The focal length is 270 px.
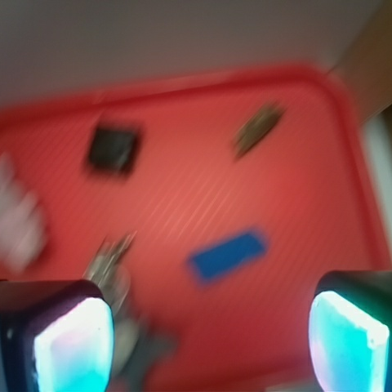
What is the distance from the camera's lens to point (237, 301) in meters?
0.243

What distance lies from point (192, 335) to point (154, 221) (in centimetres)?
10.9

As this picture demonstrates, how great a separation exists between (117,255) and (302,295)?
17.7 cm

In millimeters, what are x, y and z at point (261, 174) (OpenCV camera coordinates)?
(65, -22, 268)

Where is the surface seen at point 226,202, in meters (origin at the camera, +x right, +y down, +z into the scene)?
(0.030, 0.006, 0.262)

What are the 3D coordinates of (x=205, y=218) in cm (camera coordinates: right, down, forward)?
(0.9, 2.1, 25.8)

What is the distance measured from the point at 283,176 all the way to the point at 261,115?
6.7 cm

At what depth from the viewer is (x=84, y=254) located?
24.9cm

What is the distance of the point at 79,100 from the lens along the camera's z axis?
271 millimetres

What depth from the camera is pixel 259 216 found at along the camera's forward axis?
0.852ft

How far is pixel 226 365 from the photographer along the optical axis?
231 mm

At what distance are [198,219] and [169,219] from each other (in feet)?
0.089

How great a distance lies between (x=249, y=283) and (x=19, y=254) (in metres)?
0.206

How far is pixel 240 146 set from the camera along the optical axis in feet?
0.889

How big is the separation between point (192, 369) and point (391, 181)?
27.4cm

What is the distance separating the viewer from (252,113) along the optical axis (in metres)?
0.279

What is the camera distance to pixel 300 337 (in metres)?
0.240

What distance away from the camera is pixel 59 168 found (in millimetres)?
265
